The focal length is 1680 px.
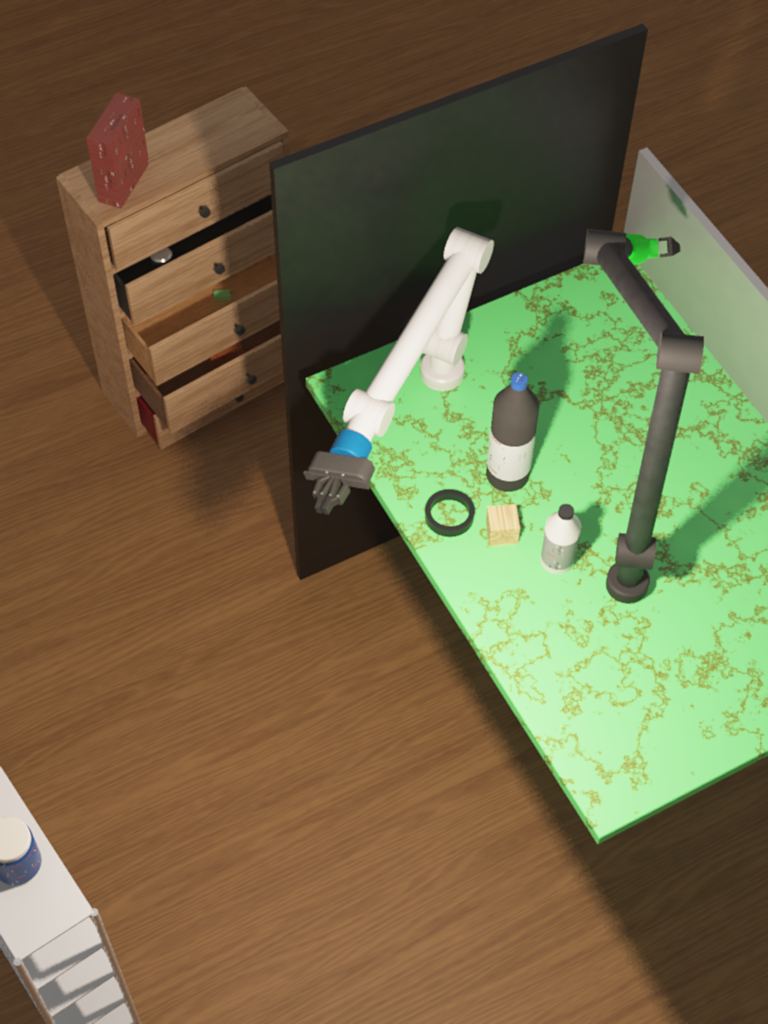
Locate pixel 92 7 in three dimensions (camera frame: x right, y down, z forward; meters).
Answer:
(-0.954, -1.652, 5.505)

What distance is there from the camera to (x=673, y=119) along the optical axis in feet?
17.212

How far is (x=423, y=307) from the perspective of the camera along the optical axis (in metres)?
3.263

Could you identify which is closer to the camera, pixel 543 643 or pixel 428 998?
pixel 543 643

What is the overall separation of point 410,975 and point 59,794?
3.069 feet

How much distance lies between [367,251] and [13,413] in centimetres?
156.7

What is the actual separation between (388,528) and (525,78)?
1.431 metres

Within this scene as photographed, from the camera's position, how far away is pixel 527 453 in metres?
3.264

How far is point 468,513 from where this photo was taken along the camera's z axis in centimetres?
332.4

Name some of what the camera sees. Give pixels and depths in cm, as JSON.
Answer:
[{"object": "bottle", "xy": [512, 435], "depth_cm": 319.7}]

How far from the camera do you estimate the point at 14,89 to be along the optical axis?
5.293 metres

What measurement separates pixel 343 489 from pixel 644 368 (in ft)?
2.618

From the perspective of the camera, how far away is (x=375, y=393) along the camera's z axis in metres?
3.206

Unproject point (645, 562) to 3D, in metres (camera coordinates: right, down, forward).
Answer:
(0.483, 0.093, 3.107)

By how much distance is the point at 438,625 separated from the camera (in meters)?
4.252

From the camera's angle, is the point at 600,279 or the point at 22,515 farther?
the point at 22,515

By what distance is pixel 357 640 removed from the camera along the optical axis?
13.865 ft

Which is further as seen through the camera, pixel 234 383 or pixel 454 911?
pixel 234 383
